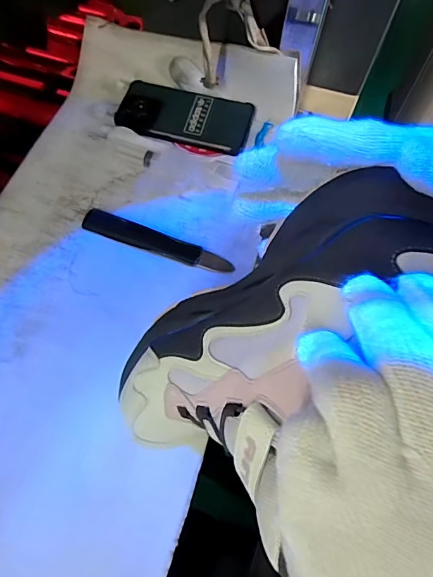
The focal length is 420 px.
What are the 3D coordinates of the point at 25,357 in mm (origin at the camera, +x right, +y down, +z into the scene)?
(-180, 64, 394)

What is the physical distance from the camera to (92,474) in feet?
1.22

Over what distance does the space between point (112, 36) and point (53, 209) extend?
263 mm

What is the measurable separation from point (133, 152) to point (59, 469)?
0.35 m

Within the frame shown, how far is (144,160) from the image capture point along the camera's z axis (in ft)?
1.62

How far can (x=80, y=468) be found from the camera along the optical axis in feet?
1.22

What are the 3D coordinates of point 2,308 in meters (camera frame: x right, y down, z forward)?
(-0.211, 0.019, 0.410)

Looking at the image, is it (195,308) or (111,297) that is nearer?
(195,308)

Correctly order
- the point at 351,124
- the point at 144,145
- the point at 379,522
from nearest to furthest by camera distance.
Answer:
1. the point at 379,522
2. the point at 351,124
3. the point at 144,145

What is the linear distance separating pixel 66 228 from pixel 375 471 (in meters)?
0.40

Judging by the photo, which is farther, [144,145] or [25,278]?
[144,145]

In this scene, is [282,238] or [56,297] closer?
[282,238]

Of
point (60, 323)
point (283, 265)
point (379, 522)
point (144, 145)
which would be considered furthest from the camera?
point (144, 145)

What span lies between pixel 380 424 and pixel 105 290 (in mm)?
343

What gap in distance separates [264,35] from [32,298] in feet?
1.24

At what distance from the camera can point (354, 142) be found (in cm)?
21.2

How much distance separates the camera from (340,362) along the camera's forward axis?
0.15 metres

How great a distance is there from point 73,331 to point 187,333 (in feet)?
0.57

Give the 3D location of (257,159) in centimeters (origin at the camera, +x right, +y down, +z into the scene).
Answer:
(2.2, -7.0, 22.7)

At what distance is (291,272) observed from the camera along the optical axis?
9.14 inches

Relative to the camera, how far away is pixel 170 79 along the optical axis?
542 millimetres

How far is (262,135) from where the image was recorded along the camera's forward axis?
0.52 meters

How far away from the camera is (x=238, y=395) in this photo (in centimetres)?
22.7
